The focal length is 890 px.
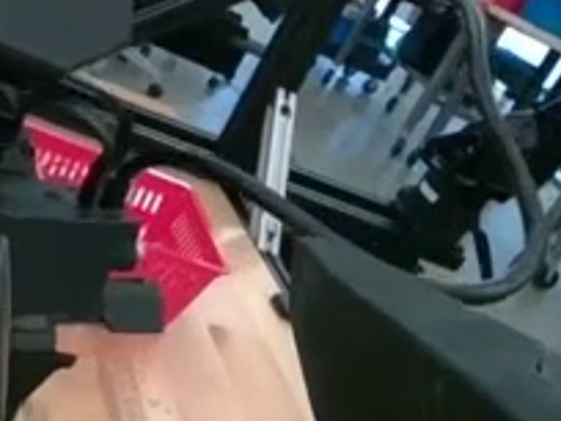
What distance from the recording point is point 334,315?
98mm

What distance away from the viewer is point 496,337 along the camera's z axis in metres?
0.084

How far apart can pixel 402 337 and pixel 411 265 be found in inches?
34.81

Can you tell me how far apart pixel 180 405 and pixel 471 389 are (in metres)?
0.437

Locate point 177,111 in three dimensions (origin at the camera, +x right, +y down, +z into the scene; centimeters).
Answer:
(-10.5, -10.0, 90.3)

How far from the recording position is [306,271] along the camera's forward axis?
0.105 metres

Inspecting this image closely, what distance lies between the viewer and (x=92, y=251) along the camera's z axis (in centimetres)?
27.2

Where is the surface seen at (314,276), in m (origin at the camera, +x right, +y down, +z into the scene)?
(0.003, 0.007, 0.103)

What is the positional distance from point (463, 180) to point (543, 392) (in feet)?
2.876

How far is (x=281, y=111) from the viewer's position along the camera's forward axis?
81.0 cm

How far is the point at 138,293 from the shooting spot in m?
0.334

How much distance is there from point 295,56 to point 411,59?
398.2 centimetres

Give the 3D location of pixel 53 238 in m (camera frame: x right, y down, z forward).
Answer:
(-0.067, 0.009, 0.261)

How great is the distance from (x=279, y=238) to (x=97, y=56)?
1.734ft

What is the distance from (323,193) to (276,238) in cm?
16.7

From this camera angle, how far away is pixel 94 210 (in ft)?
0.905

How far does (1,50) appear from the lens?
234 mm

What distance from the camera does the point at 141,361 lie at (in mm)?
513
